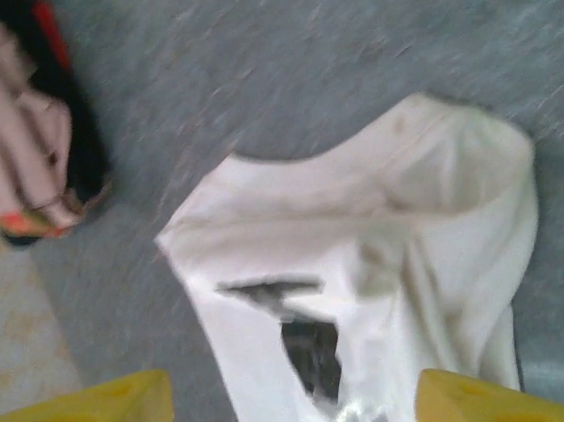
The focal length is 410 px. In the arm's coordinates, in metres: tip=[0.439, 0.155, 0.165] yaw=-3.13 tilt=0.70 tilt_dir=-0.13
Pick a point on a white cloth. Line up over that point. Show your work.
White cloth: pixel (409, 220)
Spot straight below the gripper: (461, 245)
Offset right in the image ≈ -0.022 m
Offset up in the image ≈ 0.008 m
Image right, in the arm's axes = (cos(yaw), sin(yaw)) = (cos(-3.13), sin(-3.13)) = (-1.000, -0.012)
Image up, in the arm's axes = (-sin(yaw), cos(yaw)) = (0.012, -1.000)
Move = offset right × image right + offset up × image up = -0.022 × (-1.000, -0.012) + 0.008 × (0.012, -1.000) = (0.022, -0.008) m
Target = tip + move = (0.439, 0.155) + (0.022, -0.008) = (0.461, 0.147) m
Length of the move = √(0.022² + (-0.008)²) = 0.023 m
Lined up already (within 0.02 m)? 0.023 ≥ 0.02, so no
